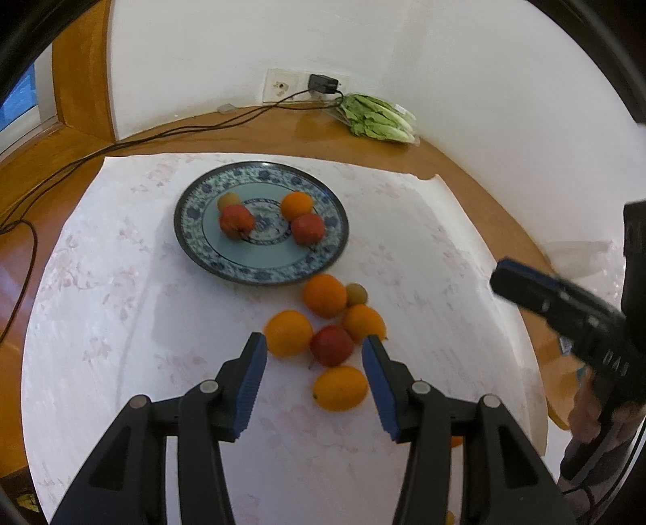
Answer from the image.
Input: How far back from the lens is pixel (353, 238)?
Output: 0.272 metres
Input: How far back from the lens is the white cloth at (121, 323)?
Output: 0.155 metres
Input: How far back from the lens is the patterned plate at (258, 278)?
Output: 0.199 metres
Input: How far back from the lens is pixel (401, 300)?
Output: 0.241 metres
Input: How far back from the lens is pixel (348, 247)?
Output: 0.262 metres
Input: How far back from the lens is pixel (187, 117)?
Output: 0.375 metres
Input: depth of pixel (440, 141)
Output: 0.583 metres
